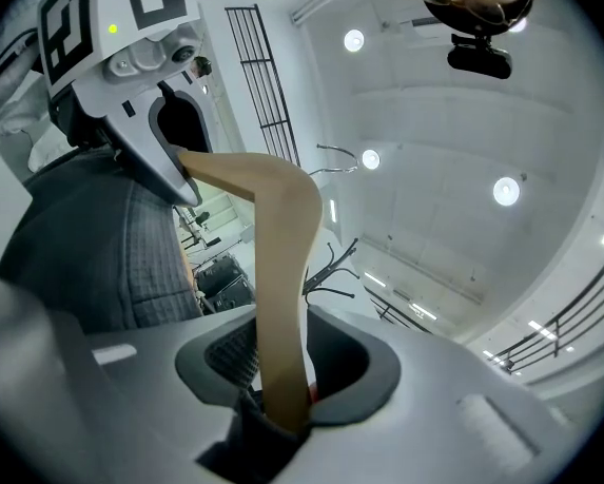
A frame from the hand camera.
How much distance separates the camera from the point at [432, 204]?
Around 3.61 metres.

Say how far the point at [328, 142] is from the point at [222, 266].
Around 4.45 metres.

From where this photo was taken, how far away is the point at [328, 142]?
Around 4.20 metres.

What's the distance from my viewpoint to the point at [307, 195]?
Around 0.10 metres.

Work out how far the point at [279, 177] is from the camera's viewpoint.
Around 0.11 metres.

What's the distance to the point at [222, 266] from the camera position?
Around 3.45 metres.

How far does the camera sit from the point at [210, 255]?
Around 3.46 metres.

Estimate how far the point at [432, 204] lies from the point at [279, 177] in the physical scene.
Around 5.13 metres.

